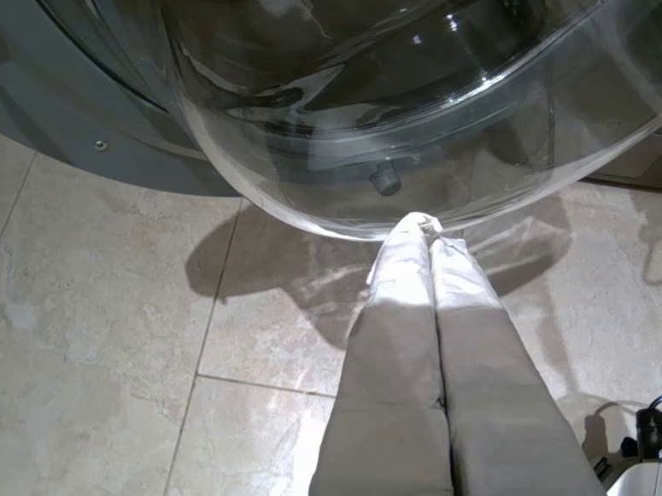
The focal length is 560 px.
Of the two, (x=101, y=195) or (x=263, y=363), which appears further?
(x=101, y=195)

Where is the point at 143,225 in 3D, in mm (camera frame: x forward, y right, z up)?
(899, -289, 34)

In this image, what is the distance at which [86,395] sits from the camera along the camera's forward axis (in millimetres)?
805

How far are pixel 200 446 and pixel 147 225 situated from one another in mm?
350

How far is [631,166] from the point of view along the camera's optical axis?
782 millimetres

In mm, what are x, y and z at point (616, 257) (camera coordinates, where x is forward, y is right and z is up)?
(811, 433, -14)

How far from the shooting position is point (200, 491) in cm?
73.7

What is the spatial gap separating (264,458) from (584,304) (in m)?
0.51

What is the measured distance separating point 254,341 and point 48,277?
1.112ft

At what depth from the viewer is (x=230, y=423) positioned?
2.521ft

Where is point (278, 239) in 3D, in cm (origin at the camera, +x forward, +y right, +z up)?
(86.7, -7.8, 1.2)

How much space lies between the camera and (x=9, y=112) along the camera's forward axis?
0.31m

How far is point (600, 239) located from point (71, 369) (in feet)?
2.65

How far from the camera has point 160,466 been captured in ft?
2.48

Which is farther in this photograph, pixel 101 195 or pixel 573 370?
pixel 101 195

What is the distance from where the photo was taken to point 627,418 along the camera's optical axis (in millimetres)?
716

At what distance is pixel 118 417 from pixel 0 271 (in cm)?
30.7

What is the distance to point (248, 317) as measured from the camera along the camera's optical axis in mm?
825

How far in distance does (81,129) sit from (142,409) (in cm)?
54.8

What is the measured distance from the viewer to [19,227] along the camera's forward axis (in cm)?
91.9
